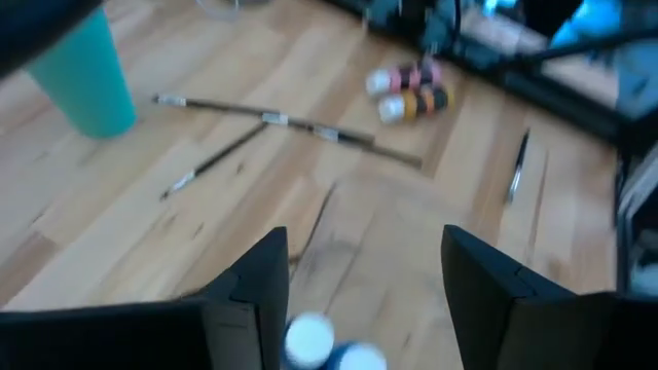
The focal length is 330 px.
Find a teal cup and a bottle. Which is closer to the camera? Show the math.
Teal cup: pixel (76, 72), depth ≈ 26.4 cm
Bottle: pixel (409, 104), depth ≈ 40.5 cm
Comparison: 26.4 < 40.5
Answer: teal cup
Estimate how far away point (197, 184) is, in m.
0.332
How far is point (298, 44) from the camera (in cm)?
46.3
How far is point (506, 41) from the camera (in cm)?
56.7
